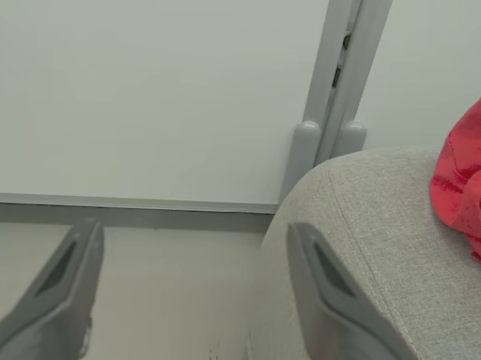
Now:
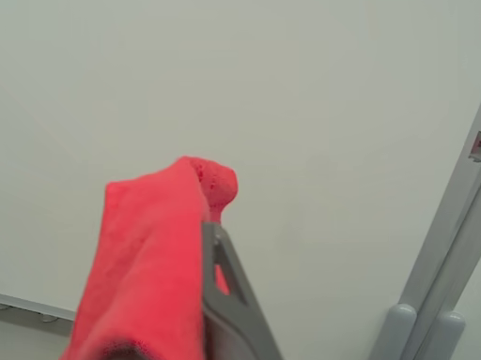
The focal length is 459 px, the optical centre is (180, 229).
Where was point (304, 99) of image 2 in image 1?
out of view
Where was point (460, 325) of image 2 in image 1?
[362, 133]
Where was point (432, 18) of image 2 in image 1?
out of view
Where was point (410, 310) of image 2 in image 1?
[314, 126]
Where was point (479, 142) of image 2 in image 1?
out of view
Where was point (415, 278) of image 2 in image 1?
[315, 93]
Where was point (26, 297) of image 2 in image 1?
out of view
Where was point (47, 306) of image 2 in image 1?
out of view
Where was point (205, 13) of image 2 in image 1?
out of view
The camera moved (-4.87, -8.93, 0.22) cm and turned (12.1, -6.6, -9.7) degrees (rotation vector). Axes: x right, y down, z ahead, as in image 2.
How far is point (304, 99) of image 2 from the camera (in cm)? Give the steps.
Same point in image 1: out of view, so can't triangulate
Depth by eye ≈ 59.2 cm
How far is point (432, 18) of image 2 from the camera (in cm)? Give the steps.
Same point in image 1: out of view, so can't triangulate
Depth by eye ≈ 52.6 cm
